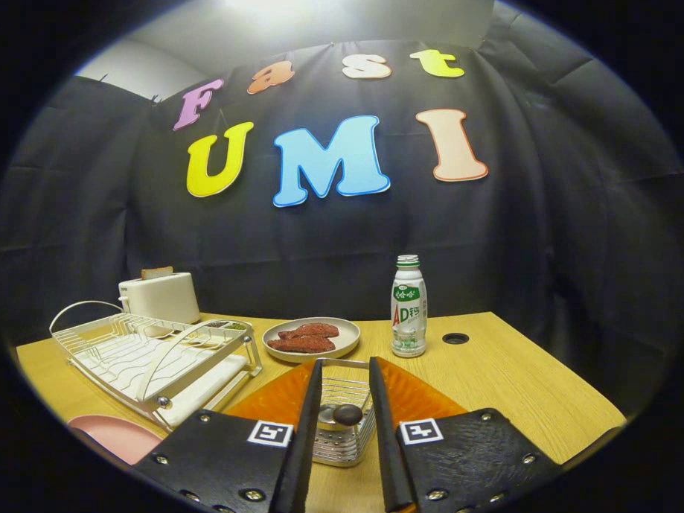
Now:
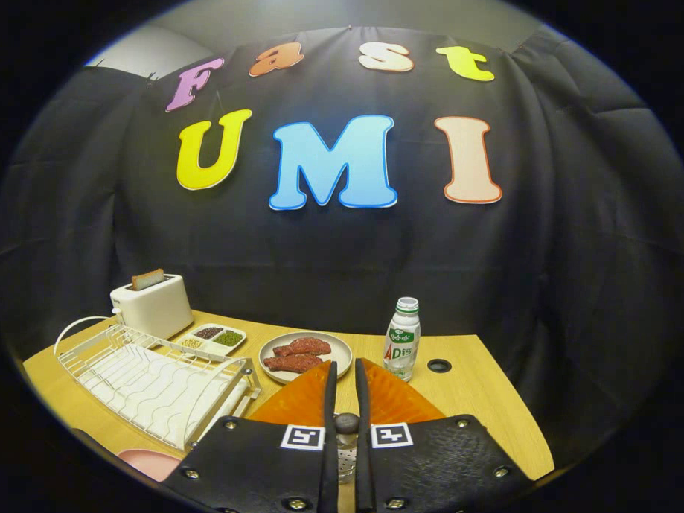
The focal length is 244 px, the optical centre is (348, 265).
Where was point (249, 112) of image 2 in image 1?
[251, 124]
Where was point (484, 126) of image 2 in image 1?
[461, 114]
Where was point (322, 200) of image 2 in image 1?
[322, 193]
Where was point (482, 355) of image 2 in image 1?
[502, 327]
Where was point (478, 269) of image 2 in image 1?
[480, 243]
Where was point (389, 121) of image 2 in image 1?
[375, 119]
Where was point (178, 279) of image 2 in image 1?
[186, 275]
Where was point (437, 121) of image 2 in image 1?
[418, 115]
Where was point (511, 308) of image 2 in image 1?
[523, 283]
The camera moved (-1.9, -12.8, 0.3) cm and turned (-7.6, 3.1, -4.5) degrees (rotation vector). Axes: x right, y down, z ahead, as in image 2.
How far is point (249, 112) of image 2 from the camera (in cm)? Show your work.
Match in image 1: (251, 124)
Lens distortion: too large to triangulate
Depth by eye ≈ 57.5 cm
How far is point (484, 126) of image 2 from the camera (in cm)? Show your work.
Match in image 1: (461, 114)
Lens distortion: too large to triangulate
Depth by eye ≈ 49.9 cm
